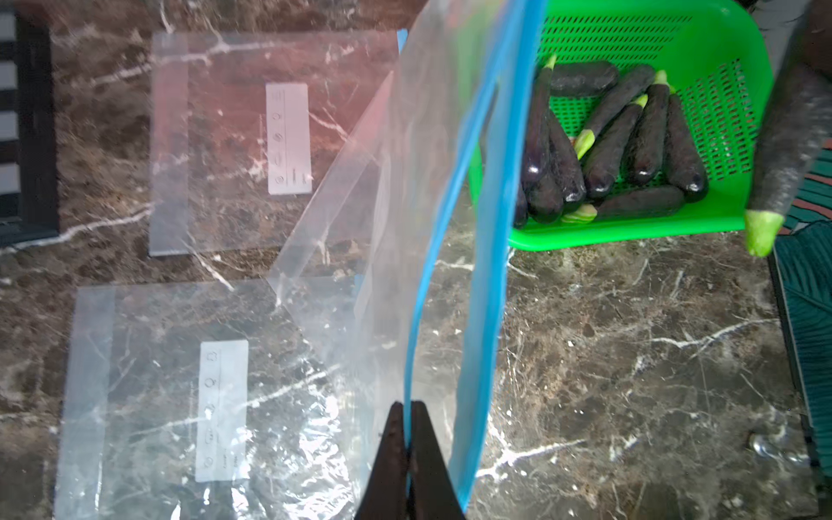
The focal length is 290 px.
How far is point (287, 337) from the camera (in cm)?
34.5
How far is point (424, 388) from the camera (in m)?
0.351
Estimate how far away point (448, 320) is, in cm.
36.6
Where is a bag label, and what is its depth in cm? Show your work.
Location: (287, 96)
Edges: (285, 83), (290, 193)
Span in pixels = √((290 − 285)² + (193 − 83)²) = 110 px
Physical span ≈ 14.0 cm
Distance from the camera = focal length × physical span / span in pixels = 290 × 14.0 / 110 = 36.9 cm
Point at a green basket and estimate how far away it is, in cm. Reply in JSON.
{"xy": [697, 38], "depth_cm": 37.9}
